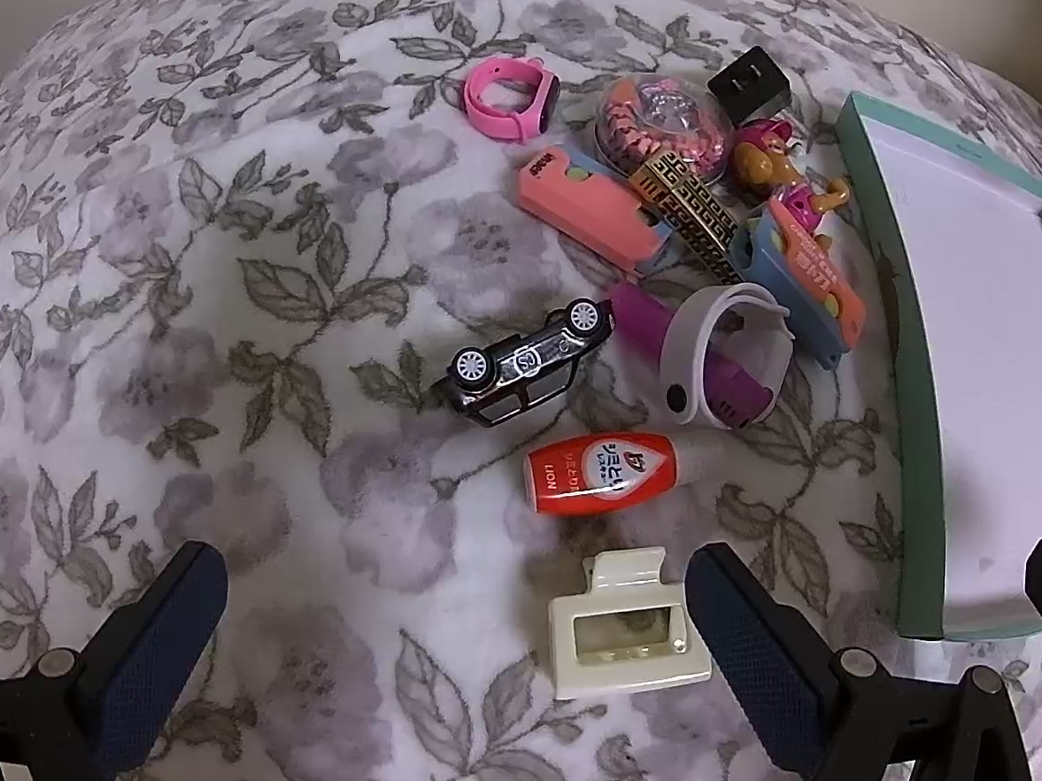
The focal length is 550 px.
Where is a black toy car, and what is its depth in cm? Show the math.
Location: (491, 384)
Opposite edges: (447, 400), (612, 328)
Apparent span = √((612 - 447)² + (400 - 328)²) = 180 px
True span ≈ 6.4 cm
Depth = focal length × true span / apparent span = 550 × 6.4 / 180 = 19.6 cm
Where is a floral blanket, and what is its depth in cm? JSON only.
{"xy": [177, 292], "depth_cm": 25.0}
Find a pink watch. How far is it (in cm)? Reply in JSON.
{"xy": [491, 120], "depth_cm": 25.0}
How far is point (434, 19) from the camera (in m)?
0.304
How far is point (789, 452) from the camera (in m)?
0.189
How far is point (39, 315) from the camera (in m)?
0.261
